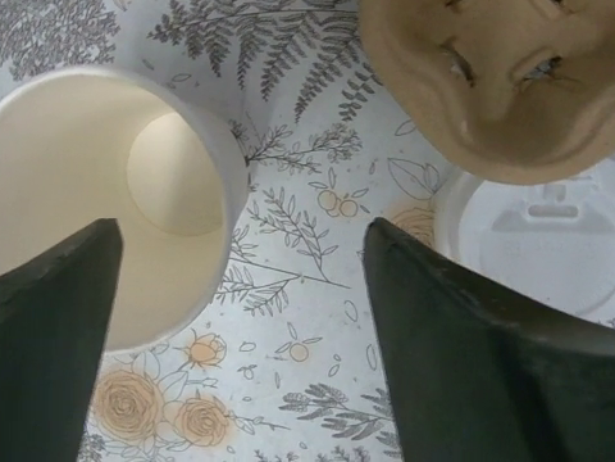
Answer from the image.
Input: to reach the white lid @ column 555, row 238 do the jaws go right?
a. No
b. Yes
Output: b.
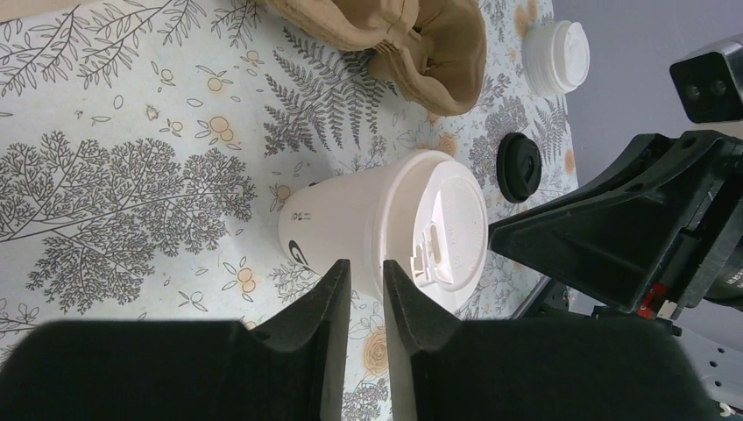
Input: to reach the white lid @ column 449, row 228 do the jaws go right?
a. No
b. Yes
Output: b.
